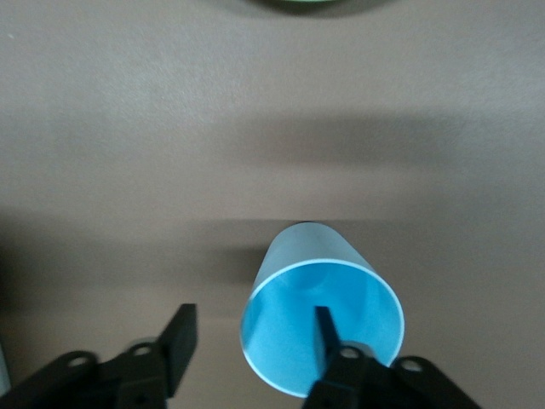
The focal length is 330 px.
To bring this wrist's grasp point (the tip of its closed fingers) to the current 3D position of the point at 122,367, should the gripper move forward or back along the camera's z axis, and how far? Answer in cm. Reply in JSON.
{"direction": "back", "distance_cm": 5.7}

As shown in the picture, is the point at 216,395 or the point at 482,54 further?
the point at 216,395

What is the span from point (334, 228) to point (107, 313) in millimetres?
181

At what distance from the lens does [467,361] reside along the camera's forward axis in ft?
0.850

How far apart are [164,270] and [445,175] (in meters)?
0.206

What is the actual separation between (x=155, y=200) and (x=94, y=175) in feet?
0.142

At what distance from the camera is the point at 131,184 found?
22.1cm

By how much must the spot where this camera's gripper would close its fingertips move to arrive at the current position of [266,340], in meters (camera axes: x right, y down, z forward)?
(0.005, 0.011, 0.019)

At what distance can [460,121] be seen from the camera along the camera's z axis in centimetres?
20.9

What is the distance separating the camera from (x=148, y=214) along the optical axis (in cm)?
22.6

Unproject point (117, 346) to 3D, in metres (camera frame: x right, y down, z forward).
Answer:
(-0.124, 0.108, 0.256)

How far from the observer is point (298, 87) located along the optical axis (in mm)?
203

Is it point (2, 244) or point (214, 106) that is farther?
point (2, 244)

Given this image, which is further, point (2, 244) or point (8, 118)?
point (2, 244)

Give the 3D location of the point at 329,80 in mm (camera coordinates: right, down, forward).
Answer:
(33, -78, 202)

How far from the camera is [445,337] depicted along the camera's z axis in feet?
0.831

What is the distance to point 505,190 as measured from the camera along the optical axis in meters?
0.221

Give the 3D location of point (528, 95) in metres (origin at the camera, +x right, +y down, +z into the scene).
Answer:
(0.158, -0.071, 0.204)

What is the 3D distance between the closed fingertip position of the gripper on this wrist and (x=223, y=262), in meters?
0.080

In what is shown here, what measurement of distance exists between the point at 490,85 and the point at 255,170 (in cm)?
15.6

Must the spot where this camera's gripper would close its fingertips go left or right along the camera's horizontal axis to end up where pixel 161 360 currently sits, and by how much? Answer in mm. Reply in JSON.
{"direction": "left", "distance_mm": 28}

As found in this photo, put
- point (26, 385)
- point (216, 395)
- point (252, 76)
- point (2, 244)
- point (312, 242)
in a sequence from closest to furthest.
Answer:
point (26, 385)
point (312, 242)
point (252, 76)
point (2, 244)
point (216, 395)

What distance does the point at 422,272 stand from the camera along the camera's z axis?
23.8 cm

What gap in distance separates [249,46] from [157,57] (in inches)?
2.22

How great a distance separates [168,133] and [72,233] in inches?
3.98

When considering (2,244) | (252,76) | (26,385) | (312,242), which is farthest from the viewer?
(2,244)

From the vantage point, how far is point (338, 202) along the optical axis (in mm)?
224
